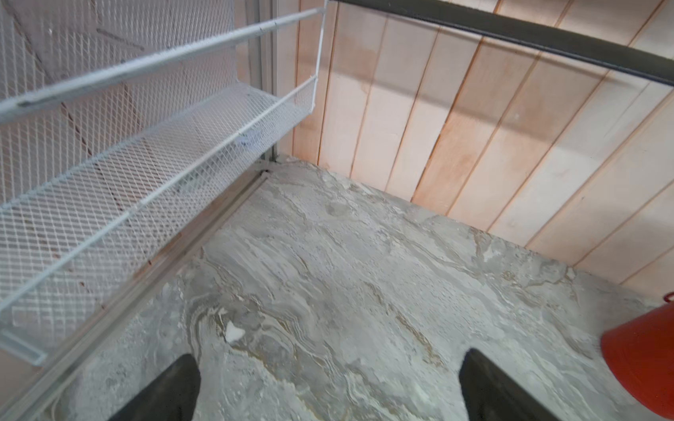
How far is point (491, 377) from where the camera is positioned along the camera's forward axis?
0.078 m

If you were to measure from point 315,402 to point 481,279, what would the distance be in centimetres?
26.7

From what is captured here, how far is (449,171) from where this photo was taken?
438 mm

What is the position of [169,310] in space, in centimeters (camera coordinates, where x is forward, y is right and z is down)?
(28.7, -18.4, 10.3)

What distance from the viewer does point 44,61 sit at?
7.02 inches

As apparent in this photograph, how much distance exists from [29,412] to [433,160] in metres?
0.526

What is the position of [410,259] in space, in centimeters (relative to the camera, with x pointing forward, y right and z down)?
(38.4, 10.4, 6.6)

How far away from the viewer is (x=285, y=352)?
276 mm

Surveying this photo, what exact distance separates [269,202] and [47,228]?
256 millimetres

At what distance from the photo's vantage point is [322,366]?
0.273 metres

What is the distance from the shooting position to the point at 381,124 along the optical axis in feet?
1.424

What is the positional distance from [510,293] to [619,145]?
21.7 centimetres

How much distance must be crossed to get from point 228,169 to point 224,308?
0.489ft

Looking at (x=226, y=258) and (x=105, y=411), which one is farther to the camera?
(x=226, y=258)

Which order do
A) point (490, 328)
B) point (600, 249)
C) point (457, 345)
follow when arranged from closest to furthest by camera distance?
1. point (457, 345)
2. point (490, 328)
3. point (600, 249)

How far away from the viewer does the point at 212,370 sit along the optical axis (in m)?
0.255

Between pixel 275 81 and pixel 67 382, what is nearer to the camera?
pixel 67 382

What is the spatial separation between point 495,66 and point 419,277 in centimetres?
27.0

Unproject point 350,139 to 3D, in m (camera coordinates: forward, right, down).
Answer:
(0.468, 0.022, -0.115)

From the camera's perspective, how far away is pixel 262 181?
1.476 feet

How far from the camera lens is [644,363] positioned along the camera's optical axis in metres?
0.289

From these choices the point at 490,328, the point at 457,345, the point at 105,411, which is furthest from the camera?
the point at 490,328

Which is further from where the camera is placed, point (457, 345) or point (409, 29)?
point (409, 29)
